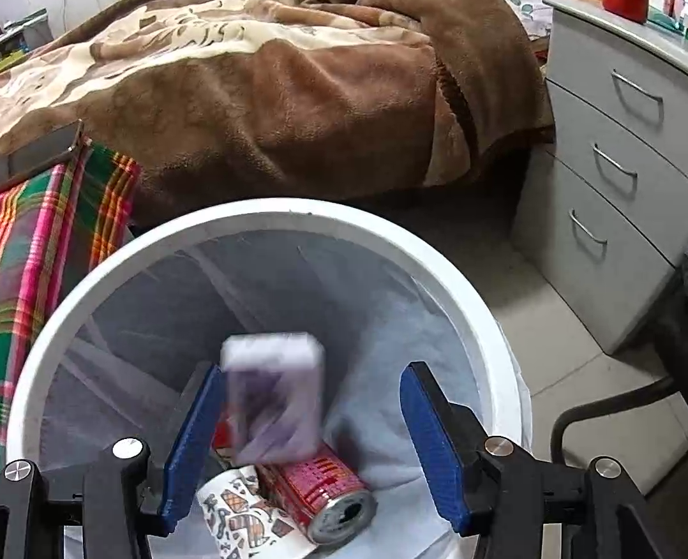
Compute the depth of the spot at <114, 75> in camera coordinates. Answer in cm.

61.5 cm

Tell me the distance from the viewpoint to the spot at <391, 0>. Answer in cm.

61.8 cm

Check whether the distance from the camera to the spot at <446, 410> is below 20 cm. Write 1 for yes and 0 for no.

1

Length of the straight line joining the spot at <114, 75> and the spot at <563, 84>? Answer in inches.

33.3 in

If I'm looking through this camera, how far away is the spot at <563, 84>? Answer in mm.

541 mm

